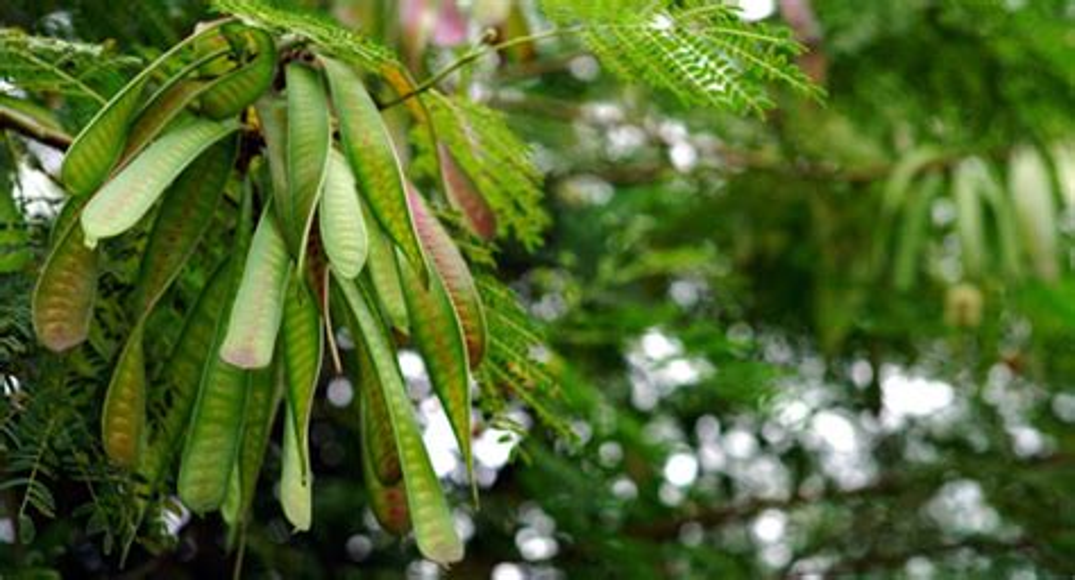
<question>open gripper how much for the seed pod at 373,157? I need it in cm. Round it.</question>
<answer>~2 centimetres</answer>
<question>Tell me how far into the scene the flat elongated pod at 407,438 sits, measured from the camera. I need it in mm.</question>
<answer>~1283 millimetres</answer>
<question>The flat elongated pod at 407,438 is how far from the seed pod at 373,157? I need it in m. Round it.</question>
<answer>~0.14 metres</answer>
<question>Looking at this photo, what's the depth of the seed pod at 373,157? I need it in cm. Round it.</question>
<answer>~128 centimetres</answer>
